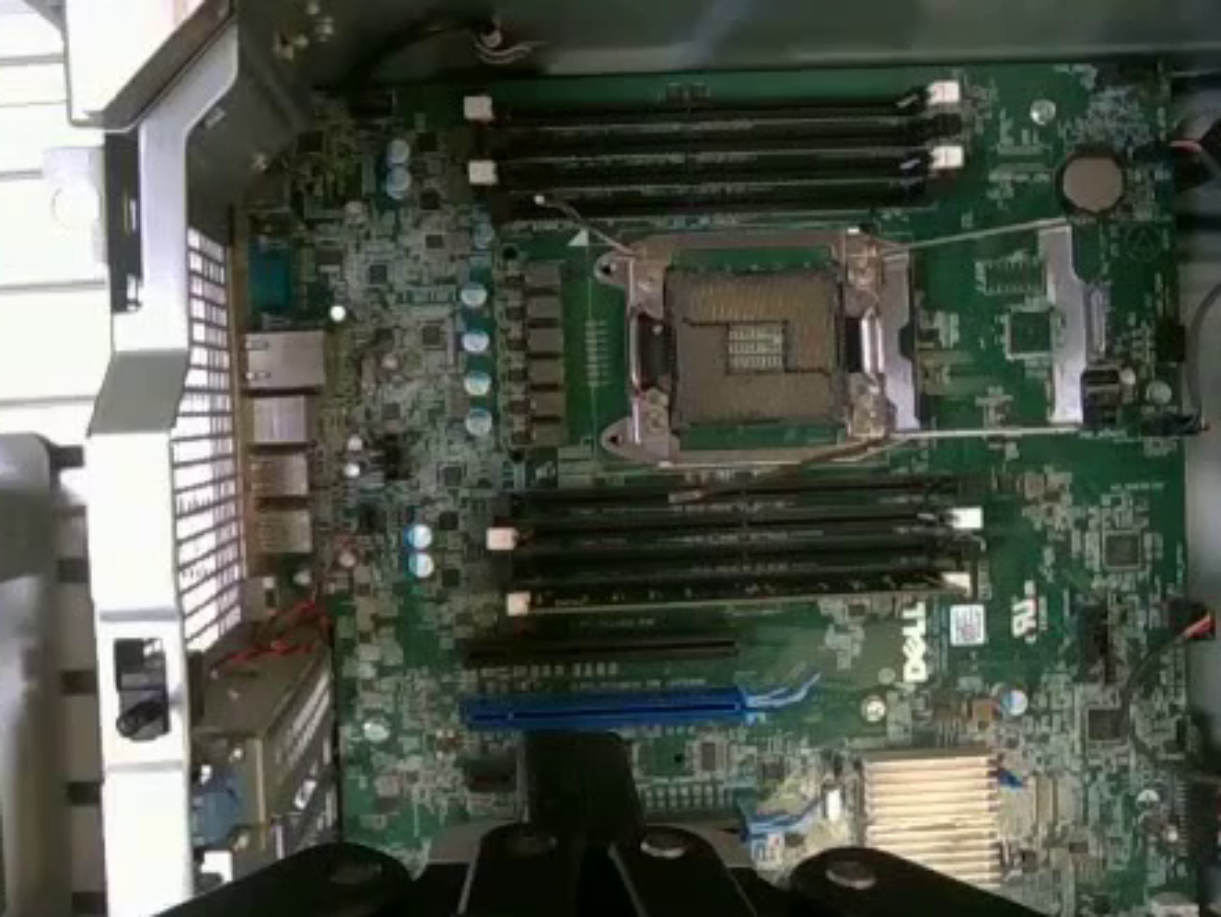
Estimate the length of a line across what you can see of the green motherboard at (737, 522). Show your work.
Real span ~ 28.9 cm
Opposite edges: (300, 533), (1184, 511)
Span in the image = sqrt((1184 - 300)**2 + (533 - 511)**2) = 884 px
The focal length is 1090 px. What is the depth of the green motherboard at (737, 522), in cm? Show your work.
Distance = focal length * real span / span in the image = 1090 * 28.9 / 884 = 35.6 cm
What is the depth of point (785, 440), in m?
0.35
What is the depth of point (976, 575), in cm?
35.3
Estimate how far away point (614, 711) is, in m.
0.35
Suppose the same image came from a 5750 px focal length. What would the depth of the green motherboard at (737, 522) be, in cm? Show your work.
Distance = focal length * real span / span in the image = 5750 * 28.9 / 884 = 188.0 cm
